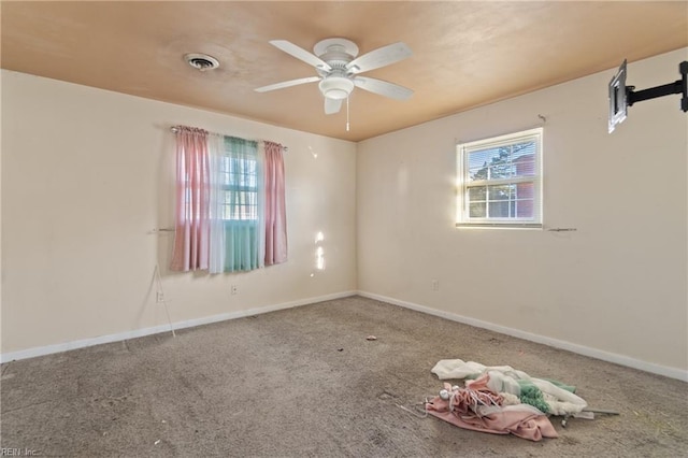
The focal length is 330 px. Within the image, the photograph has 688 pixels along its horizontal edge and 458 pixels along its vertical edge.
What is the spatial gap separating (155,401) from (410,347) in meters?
2.18

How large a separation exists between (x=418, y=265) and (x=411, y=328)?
3.36 feet

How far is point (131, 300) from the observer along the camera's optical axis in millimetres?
3514

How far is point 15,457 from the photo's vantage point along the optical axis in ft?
5.59

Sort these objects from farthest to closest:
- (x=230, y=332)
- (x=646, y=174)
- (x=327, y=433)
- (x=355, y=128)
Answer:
1. (x=355, y=128)
2. (x=230, y=332)
3. (x=646, y=174)
4. (x=327, y=433)

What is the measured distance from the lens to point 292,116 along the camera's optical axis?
4.14 metres

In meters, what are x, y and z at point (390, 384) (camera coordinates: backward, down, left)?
(-2.50, 1.18, -0.36)

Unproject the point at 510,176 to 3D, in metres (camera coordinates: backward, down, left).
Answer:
(-3.63, -0.58, -1.84)

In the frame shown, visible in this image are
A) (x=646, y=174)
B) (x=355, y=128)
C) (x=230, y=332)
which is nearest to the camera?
(x=646, y=174)

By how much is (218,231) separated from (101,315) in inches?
56.2

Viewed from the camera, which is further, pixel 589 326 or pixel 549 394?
pixel 589 326

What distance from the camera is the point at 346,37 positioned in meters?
2.31

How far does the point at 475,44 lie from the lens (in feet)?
8.02

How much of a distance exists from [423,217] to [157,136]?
3388 millimetres

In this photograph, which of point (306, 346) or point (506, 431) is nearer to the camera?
point (506, 431)

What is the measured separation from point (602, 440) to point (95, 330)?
424 cm

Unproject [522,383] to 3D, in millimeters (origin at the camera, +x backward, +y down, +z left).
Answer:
(-2303, 1085, -1259)

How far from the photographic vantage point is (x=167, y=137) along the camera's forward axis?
12.2ft

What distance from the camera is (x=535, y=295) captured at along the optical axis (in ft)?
11.0

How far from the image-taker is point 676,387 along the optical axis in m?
2.41

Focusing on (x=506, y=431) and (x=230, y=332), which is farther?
(x=230, y=332)

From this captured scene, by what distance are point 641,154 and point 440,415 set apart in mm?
2657

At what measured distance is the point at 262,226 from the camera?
14.3ft
